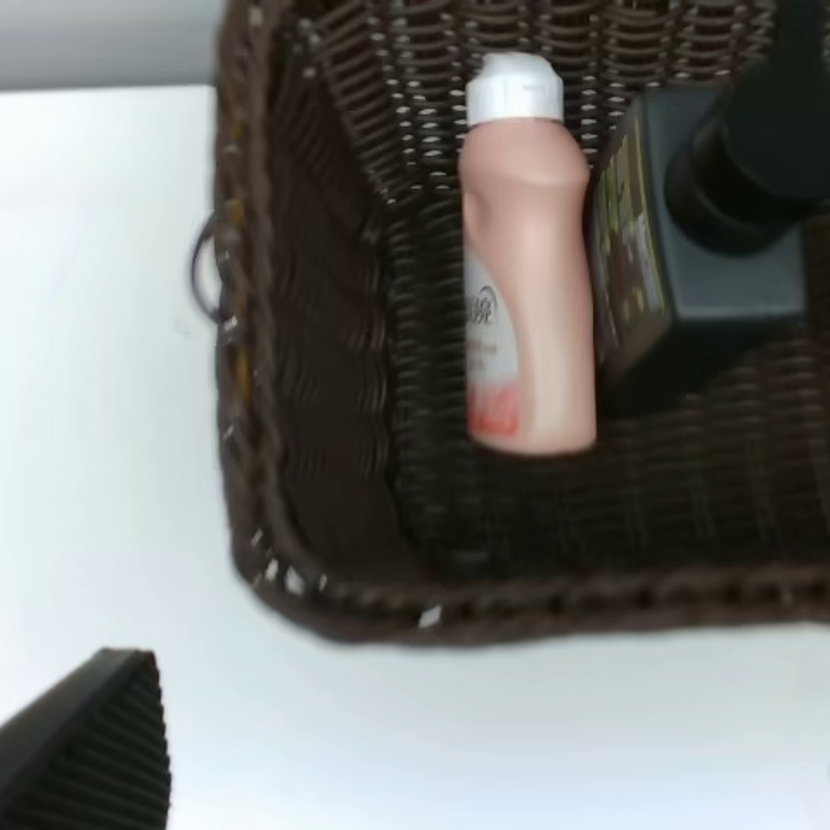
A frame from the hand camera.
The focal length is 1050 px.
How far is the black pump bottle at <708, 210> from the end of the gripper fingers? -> 13.7 cm
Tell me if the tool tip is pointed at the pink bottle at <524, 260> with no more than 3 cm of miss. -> Yes
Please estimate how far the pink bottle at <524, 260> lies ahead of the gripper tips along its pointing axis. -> 17.1 cm
